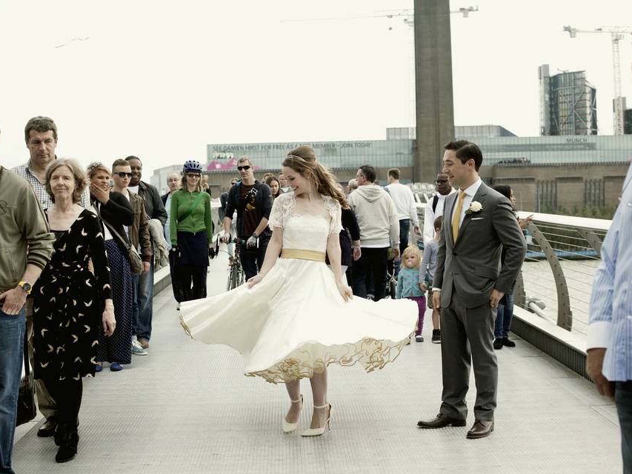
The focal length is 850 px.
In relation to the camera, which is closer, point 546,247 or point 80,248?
point 80,248

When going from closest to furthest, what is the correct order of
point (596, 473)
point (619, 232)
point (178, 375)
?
point (619, 232) → point (596, 473) → point (178, 375)

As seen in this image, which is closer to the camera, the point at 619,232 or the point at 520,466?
the point at 619,232

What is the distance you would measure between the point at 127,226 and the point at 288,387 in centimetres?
295

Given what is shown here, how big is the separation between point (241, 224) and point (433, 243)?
281cm

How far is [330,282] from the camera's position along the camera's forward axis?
18.5 feet

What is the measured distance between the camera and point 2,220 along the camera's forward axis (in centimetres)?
437

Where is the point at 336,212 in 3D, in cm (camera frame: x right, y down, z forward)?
(14, -17, 590)

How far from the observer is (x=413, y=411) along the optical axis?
616 centimetres

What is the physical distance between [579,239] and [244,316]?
3247 millimetres

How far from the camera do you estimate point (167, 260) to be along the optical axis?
9530 mm

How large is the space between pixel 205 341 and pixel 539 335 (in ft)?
13.5

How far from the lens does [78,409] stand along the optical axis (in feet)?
17.1

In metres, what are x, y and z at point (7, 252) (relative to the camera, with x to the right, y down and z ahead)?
(-1.60, 0.08, 4.40)

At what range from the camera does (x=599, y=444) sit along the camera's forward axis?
5.23m

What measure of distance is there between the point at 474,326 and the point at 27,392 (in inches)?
116

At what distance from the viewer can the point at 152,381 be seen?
728cm

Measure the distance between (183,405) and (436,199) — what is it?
5.88 m

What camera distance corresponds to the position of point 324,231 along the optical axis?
577cm

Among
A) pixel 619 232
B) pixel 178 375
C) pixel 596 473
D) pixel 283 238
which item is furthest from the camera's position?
pixel 178 375

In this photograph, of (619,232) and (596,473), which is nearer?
(619,232)

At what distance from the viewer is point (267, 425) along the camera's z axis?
581cm

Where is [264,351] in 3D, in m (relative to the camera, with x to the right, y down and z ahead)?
(-0.31, 0.69, 5.17)
